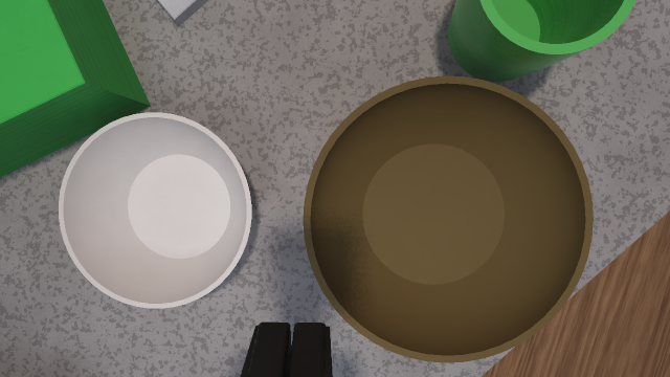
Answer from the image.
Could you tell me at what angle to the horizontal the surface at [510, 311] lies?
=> 56 degrees.
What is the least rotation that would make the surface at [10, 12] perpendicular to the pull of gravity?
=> 0 degrees.
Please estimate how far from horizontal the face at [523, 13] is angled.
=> 0 degrees.
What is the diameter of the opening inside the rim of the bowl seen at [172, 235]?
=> 0.083 metres.
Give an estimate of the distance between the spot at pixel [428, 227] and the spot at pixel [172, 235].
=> 0.129 metres.
